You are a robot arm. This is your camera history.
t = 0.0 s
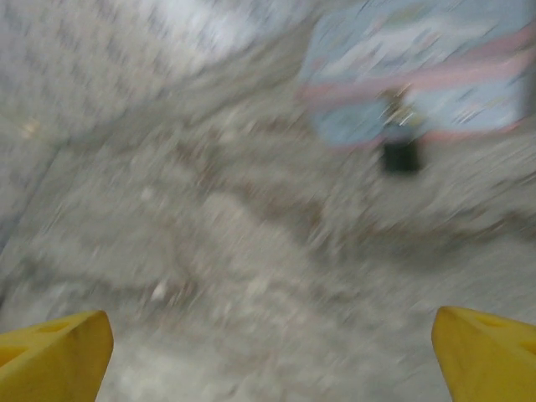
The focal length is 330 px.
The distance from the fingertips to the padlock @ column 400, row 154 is 221 mm.
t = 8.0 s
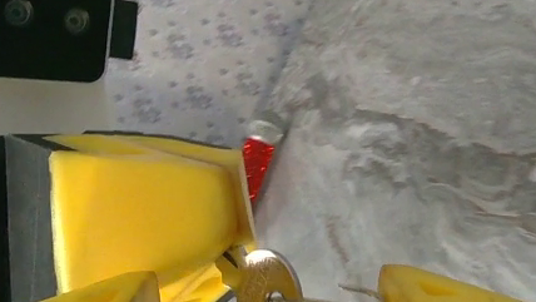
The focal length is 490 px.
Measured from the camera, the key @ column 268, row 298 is 89 mm away.
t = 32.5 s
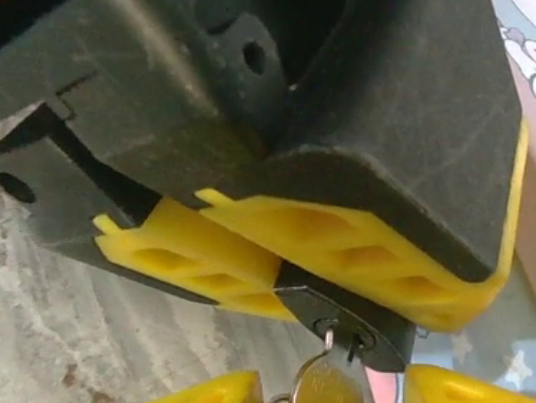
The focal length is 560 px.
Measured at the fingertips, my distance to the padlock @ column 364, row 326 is 14 mm.
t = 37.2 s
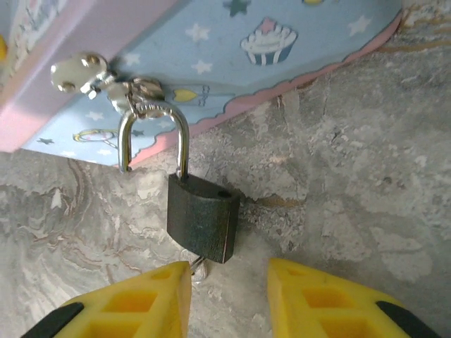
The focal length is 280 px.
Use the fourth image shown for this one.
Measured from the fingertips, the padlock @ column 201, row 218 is 21 mm away.
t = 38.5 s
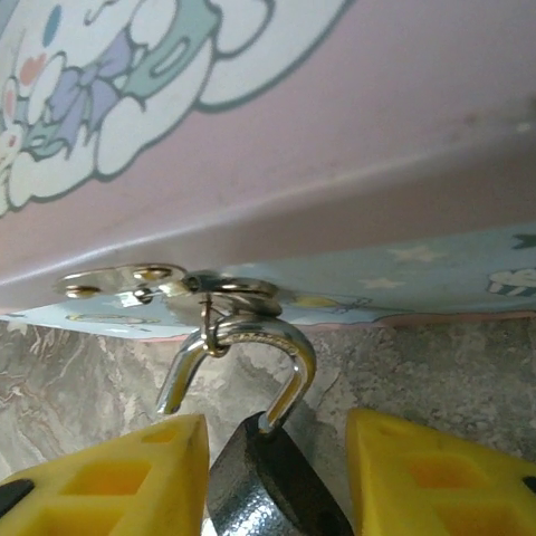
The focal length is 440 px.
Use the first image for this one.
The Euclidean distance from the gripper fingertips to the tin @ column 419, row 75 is 217 mm.
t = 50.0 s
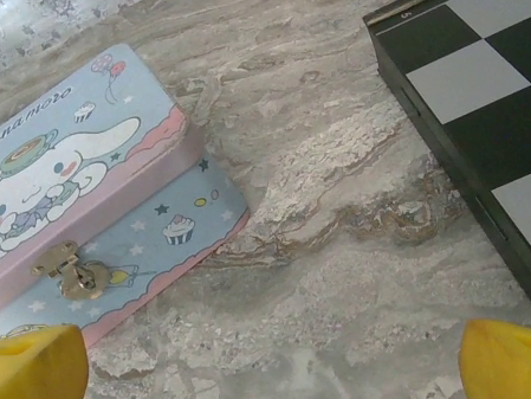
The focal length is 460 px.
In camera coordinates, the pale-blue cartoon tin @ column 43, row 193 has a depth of 224 mm.
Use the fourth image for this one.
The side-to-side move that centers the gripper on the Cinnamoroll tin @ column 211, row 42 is 5 mm to the left.
